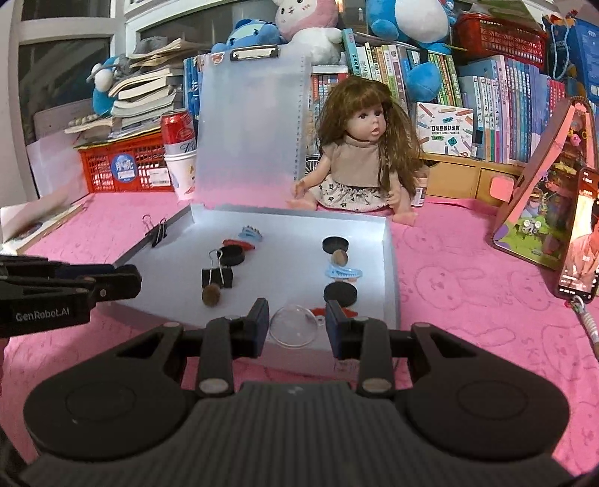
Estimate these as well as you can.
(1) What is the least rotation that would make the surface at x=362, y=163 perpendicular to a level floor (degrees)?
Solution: 6
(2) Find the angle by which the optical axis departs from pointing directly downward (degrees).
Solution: 59
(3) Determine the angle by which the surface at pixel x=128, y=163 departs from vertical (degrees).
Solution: 2
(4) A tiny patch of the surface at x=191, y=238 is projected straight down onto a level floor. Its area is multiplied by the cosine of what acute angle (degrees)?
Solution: 1
